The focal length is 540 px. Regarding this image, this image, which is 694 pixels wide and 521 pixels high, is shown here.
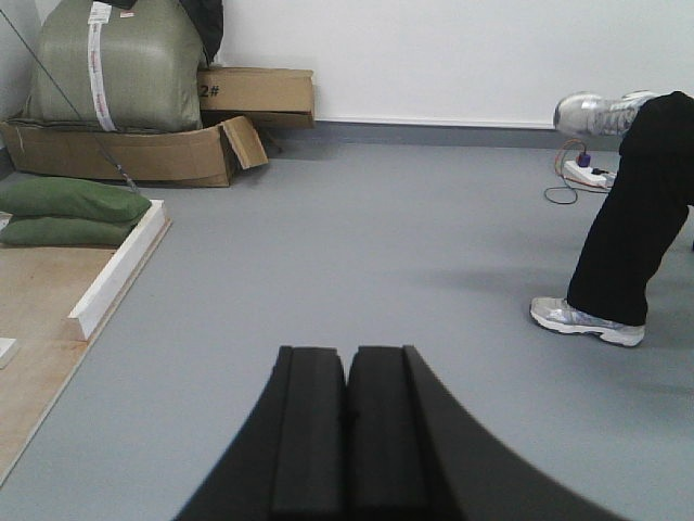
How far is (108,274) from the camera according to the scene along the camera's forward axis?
1.556m

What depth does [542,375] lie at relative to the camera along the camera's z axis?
4.500 feet

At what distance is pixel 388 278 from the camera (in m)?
1.719

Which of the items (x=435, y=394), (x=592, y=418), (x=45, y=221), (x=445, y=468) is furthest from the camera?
(x=45, y=221)

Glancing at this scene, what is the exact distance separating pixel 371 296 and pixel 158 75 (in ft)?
3.877

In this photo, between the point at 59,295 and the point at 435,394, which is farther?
the point at 59,295

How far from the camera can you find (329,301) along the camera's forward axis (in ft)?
5.300

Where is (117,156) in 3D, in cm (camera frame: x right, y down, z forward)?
(-91.1, -35.2, 216.6)

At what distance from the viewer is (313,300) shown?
63.55 inches

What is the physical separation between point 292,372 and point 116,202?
1801mm

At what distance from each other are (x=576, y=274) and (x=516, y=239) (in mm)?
483

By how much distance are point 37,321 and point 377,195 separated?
4.227ft

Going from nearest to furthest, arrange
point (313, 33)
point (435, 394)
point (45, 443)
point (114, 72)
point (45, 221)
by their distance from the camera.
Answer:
1. point (435, 394)
2. point (45, 443)
3. point (45, 221)
4. point (114, 72)
5. point (313, 33)

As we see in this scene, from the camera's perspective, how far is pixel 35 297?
5.176 ft

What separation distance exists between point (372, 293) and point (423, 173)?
3.104ft

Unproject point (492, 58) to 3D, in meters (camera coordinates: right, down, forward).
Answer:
(0.668, -0.847, 2.451)

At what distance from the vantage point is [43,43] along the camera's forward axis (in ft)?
6.624

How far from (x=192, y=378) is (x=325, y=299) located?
45.6 centimetres

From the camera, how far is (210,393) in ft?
4.259

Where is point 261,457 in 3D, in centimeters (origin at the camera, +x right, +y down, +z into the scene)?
(-1.4, 3.6, 9.2)

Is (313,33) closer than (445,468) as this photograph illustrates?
No

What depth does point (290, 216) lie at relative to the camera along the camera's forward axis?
2.055 meters
